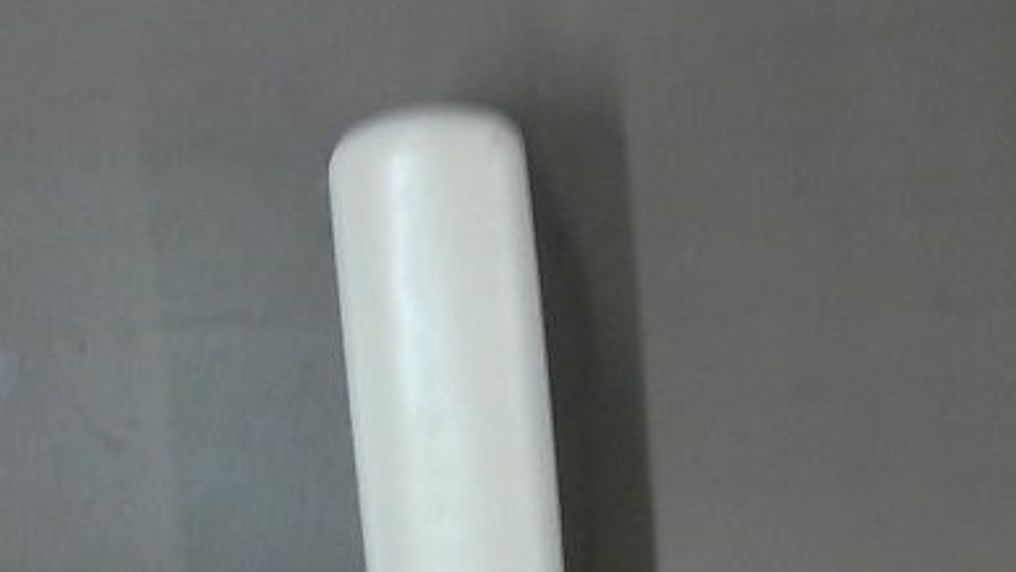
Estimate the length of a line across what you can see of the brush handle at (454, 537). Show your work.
Actual size ≈ 3.9 cm
Edges: (366, 546), (558, 528)
Size in pixels = √((558 - 366)² + (546 - 528)²) = 193 px
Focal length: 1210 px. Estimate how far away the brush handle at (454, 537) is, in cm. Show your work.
Depth = focal length × actual size / size in pixels = 1210 × 3.9 / 193 = 24.5 cm
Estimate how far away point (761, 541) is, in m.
0.285
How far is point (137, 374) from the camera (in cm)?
29.3
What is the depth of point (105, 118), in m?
0.289
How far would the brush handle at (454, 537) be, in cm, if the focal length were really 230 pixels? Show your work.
Depth = focal length × actual size / size in pixels = 230 × 3.9 / 193 = 4.6 cm
